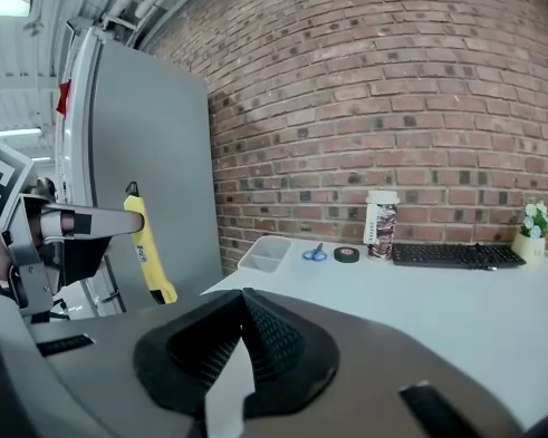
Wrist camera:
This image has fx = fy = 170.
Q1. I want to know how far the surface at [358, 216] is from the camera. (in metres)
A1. Approximately 0.560m.

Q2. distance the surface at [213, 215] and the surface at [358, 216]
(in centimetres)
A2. Roughly 58.7cm.

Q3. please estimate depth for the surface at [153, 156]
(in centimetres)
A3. About 43.9cm from the camera.

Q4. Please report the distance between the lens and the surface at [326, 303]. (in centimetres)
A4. Estimated at 31.7cm.

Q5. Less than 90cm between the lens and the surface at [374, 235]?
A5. Yes

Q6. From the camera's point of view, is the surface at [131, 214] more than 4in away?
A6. Yes

